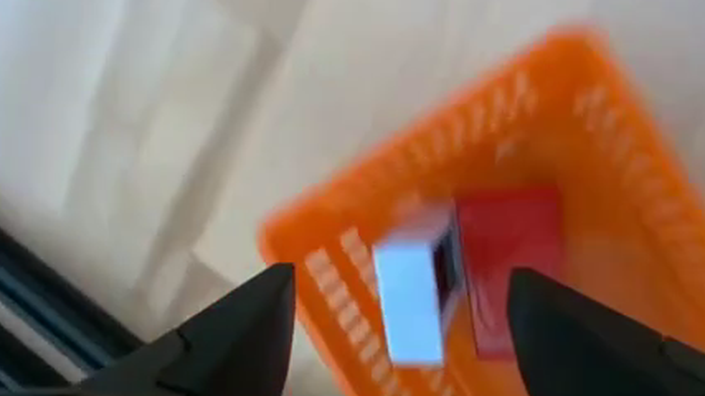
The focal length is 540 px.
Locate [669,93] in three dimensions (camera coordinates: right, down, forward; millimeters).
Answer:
(104, -34, 174)

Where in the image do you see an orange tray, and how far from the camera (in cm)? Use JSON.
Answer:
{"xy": [644, 141], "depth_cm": 13.3}

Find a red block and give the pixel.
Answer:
(511, 264)

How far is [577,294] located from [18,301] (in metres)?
0.270

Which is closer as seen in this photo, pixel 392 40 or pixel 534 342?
pixel 534 342

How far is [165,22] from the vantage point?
23.1 centimetres

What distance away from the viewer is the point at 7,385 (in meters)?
0.274

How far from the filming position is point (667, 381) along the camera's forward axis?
6.2 centimetres

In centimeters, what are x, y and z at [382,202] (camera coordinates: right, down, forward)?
(1.0, 0.1, 17.7)

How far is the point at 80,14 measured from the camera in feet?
0.801

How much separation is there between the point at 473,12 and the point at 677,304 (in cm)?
12.2

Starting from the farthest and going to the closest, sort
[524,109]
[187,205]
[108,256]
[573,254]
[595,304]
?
[108,256]
[187,205]
[573,254]
[524,109]
[595,304]

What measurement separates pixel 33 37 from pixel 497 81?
22.9 centimetres

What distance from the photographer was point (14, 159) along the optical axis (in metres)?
0.272

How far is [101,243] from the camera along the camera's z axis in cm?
26.3

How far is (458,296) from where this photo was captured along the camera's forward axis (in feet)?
0.578

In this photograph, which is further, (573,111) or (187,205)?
(187,205)

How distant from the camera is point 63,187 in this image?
0.265 meters

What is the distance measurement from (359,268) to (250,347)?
0.109 m
